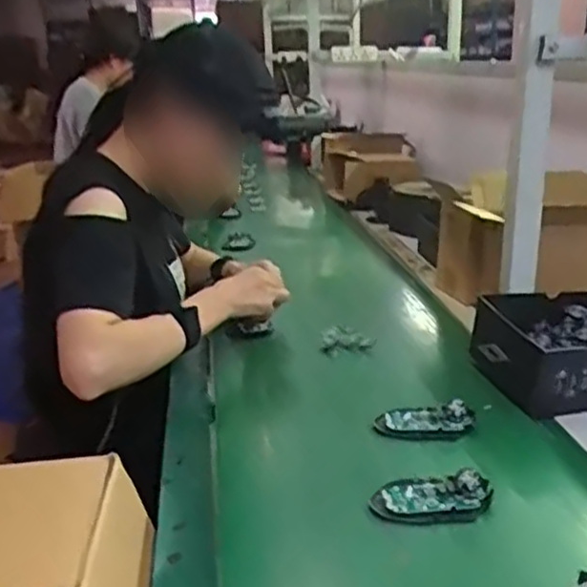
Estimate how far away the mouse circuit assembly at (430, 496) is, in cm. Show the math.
Opposite edges: (371, 510), (493, 489)
True span ~ 11.7 cm
Span in pixels = sqrt((493 - 371)**2 + (510 - 489)**2) = 124 px
Focal length ~ 750 px
Depth = focal length * true span / span in pixels = 750 * 11.7 / 124 = 70.8 cm
